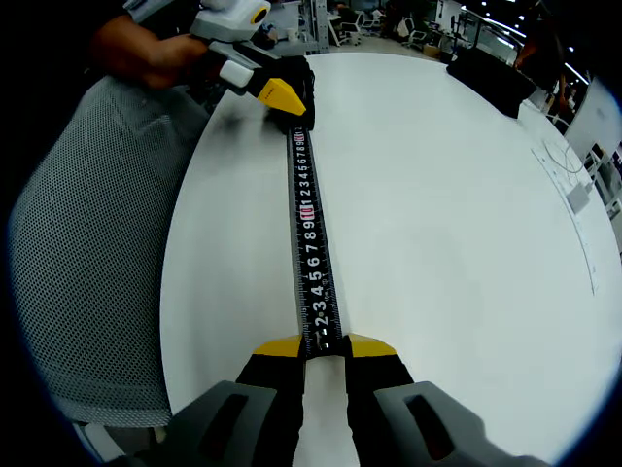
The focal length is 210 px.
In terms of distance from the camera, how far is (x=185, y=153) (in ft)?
0.77

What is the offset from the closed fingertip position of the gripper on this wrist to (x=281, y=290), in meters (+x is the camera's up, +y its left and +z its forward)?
(0.025, 0.031, 0.018)

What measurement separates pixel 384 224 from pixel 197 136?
30.6 centimetres

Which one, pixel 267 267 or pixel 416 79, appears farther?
pixel 416 79

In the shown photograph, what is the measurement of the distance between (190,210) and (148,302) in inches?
4.24

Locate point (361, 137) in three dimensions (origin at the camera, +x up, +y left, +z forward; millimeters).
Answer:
(113, -47, 208)

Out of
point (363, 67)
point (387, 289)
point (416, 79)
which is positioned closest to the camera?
point (387, 289)

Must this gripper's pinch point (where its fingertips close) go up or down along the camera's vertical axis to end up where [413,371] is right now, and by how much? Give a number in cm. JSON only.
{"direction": "down", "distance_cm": 2.9}

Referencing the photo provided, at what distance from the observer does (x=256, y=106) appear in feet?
0.87

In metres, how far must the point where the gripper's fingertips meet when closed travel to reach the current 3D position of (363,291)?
0.04

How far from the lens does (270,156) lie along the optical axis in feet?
0.67

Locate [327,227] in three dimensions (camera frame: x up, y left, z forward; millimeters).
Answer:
(9, -6, 162)

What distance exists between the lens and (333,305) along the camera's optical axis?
0.12 m

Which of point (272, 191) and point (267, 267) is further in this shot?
point (272, 191)

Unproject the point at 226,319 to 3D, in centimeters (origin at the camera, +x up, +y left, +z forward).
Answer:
(-6.1, 6.9, 13.6)

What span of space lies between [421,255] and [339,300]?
2.83 inches

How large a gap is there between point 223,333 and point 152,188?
0.636ft

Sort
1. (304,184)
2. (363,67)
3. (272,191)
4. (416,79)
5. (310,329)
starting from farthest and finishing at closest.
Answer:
1. (363,67)
2. (416,79)
3. (272,191)
4. (304,184)
5. (310,329)

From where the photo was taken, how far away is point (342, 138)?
0.21 m

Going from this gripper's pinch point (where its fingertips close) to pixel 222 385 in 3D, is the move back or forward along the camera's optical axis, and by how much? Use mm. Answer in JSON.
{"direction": "back", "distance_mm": 71}

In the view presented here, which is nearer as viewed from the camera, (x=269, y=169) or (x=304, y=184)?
(x=304, y=184)

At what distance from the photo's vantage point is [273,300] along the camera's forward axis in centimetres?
14.1

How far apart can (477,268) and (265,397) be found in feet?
0.57

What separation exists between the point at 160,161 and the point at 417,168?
1.008ft

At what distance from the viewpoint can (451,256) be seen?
0.14 metres

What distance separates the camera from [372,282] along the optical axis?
0.461ft

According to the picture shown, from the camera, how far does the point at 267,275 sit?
0.15 metres
